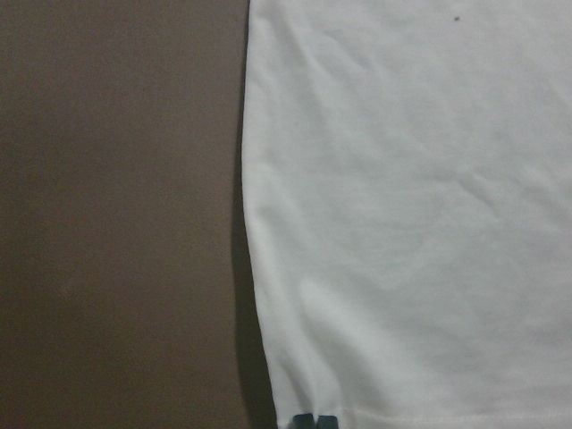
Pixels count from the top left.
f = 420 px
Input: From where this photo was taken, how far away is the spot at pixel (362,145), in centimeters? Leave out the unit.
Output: 18.6
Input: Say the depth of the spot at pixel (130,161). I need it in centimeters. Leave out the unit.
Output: 17.5
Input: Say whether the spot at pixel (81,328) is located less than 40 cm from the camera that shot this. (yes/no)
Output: yes
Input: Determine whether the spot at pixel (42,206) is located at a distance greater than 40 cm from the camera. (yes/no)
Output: no
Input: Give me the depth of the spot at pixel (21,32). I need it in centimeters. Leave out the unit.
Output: 17.7
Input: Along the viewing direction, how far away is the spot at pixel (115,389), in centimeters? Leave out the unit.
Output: 16.2
